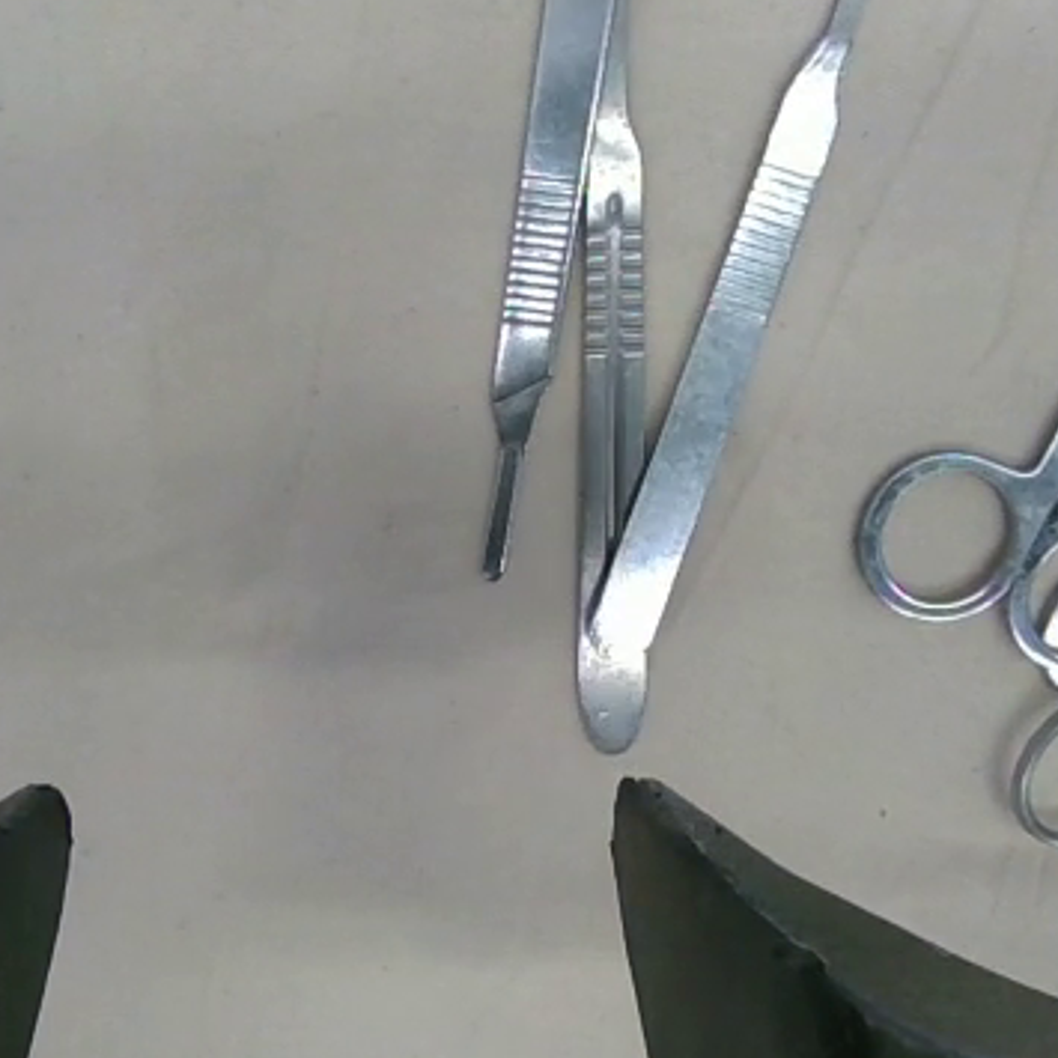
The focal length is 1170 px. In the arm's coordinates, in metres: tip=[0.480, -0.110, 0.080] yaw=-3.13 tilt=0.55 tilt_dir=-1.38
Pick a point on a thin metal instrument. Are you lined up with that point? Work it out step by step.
Thin metal instrument: pixel (728, 341)
Going straight down, the gripper lands at: (394, 641)
Offset right in the picture ≈ 0.054 m
Offset up in the picture ≈ 0.053 m
Picture right, in the arm's axes = (cos(yaw), sin(yaw)) = (cos(-3.13), sin(-3.13)) = (-1.000, -0.012)
Picture up, in the arm's axes = (-sin(yaw), cos(yaw)) = (0.012, -1.000)
Move = offset right × picture right + offset up × picture up = 0.054 × (-1.000, -0.012) + 0.053 × (0.012, -1.000) = (-0.053, -0.054) m
New position = tip + move = (0.480, -0.110) + (-0.053, -0.054) = (0.427, -0.164) m
Distance to move = √((-0.053)² + (-0.054)²) = 0.076 m
Lined up (within 0.02 m)? 0.076 ≥ 0.02, so no
